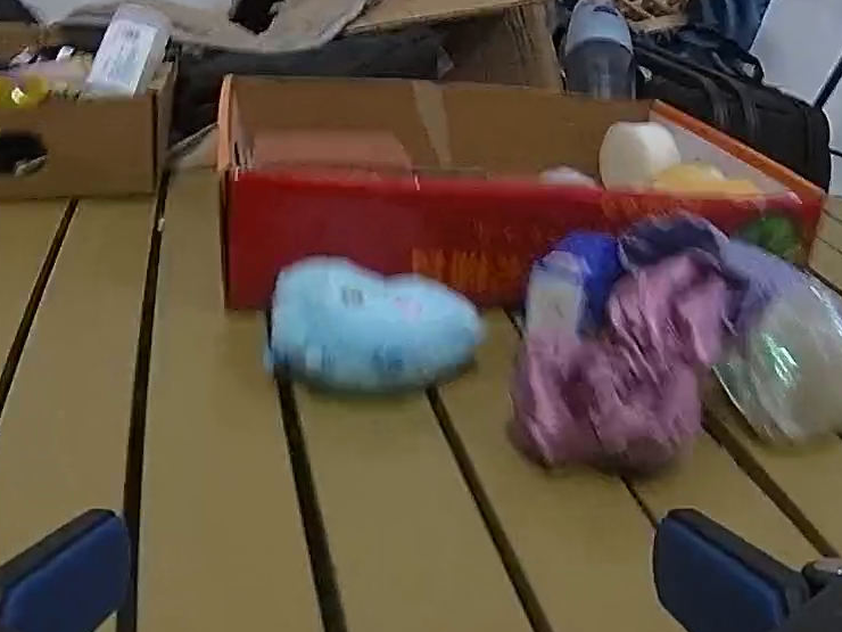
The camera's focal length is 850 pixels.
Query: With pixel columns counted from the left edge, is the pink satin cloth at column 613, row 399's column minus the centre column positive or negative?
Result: positive
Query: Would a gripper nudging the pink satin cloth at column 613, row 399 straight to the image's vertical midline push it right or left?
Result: left
